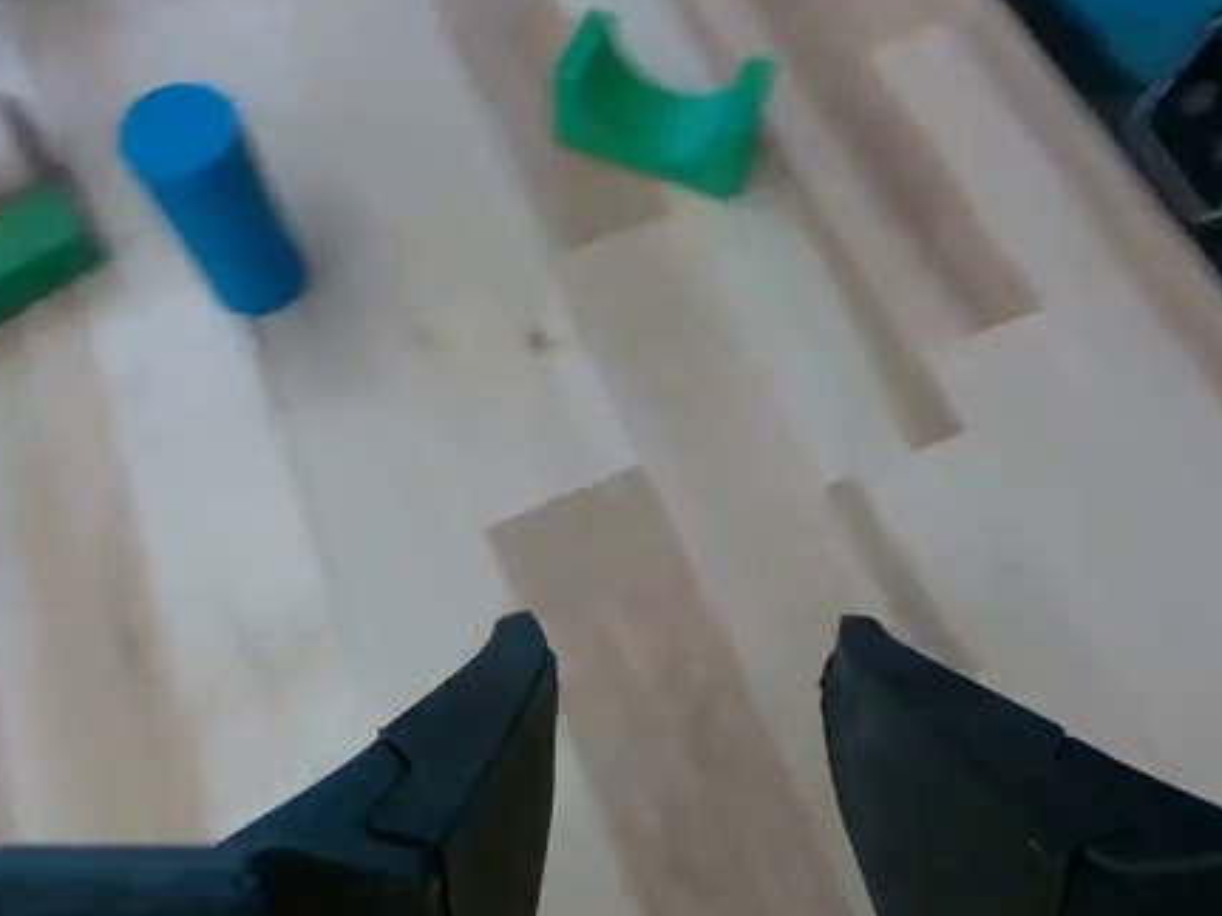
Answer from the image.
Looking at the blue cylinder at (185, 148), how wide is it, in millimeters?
Somewhere near 26 millimeters.
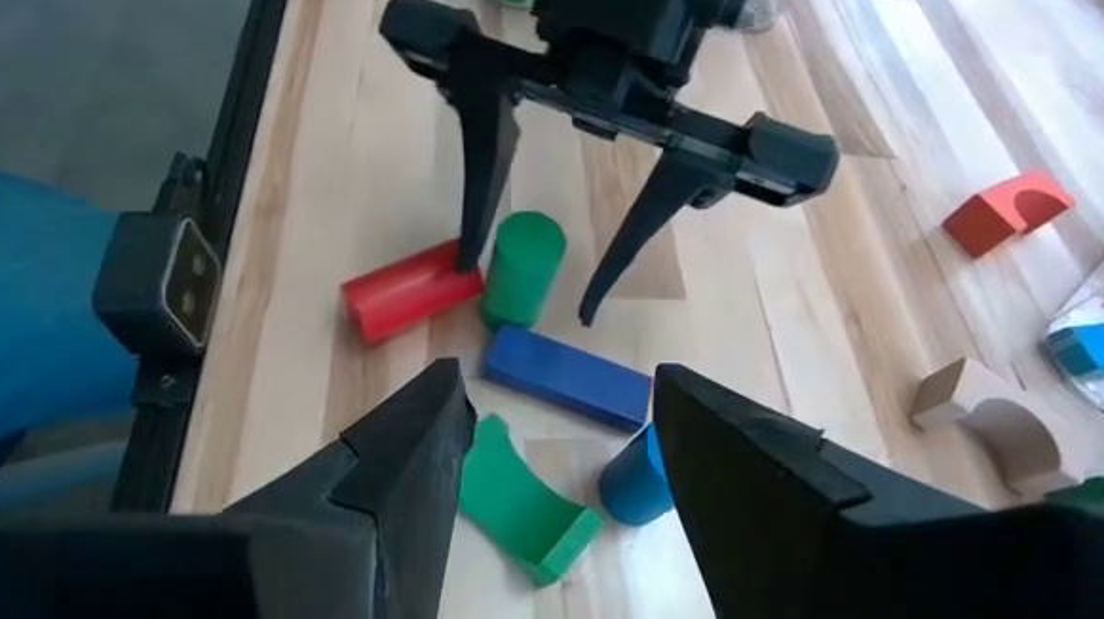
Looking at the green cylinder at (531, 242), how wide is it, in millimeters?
Somewhere near 27 millimeters.
